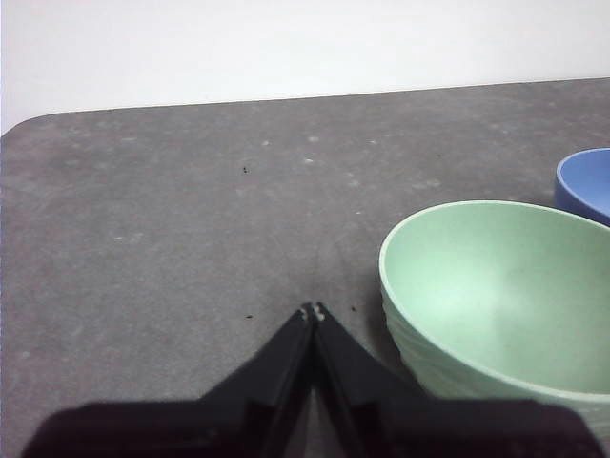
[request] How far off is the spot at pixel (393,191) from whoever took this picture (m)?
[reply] About 0.468m from the camera.
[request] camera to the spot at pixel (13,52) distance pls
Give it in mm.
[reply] The camera is 669mm from the spot at pixel (13,52).
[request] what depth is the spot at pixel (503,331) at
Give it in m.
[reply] Looks like 0.279m.
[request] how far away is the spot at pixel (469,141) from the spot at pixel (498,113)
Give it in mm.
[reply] Roughly 136mm.
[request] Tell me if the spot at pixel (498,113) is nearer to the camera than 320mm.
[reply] no
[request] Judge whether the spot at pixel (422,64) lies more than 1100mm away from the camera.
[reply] no
